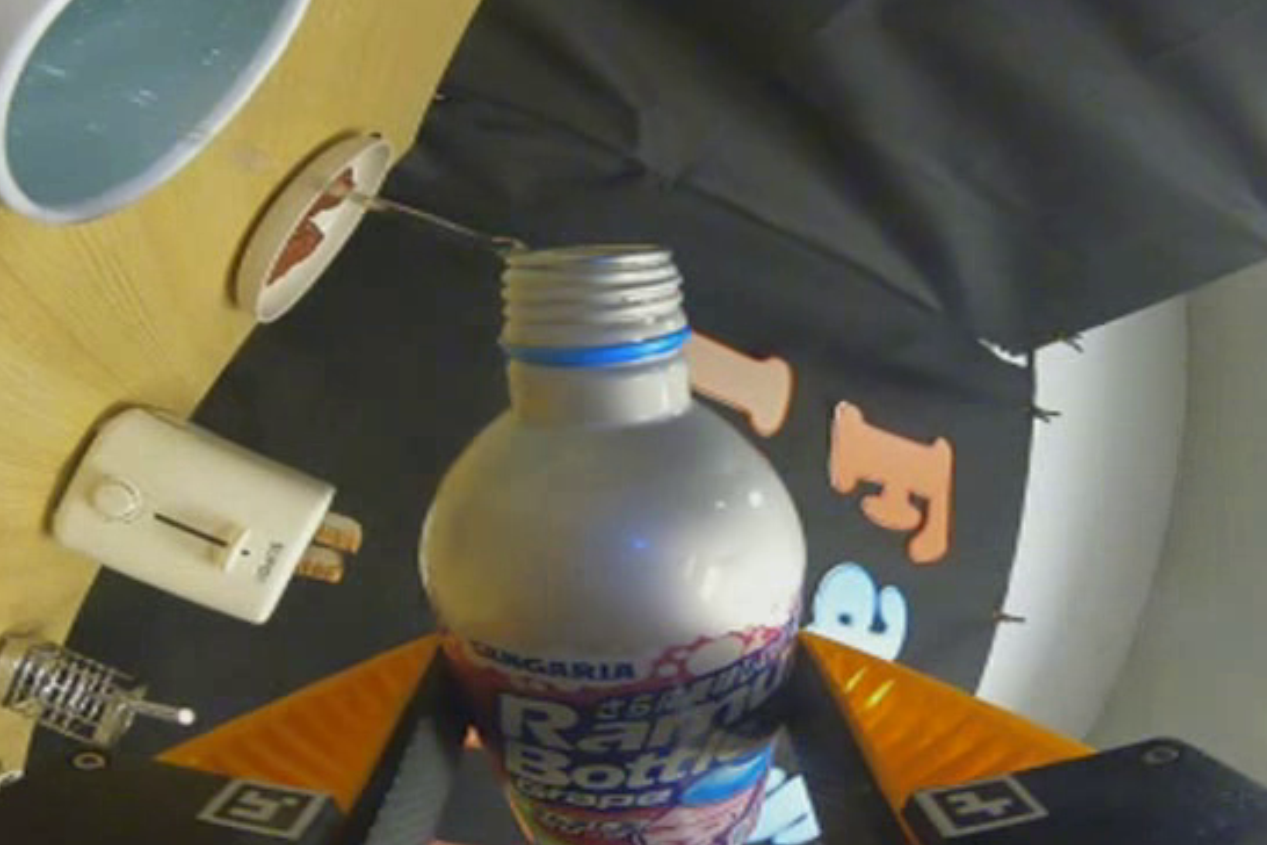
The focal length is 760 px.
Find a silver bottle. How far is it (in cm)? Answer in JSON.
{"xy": [611, 537], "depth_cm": 10.2}
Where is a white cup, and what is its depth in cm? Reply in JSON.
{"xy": [33, 10], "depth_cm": 5.8}
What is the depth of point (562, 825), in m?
0.121
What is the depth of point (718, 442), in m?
0.114
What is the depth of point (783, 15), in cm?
72.1
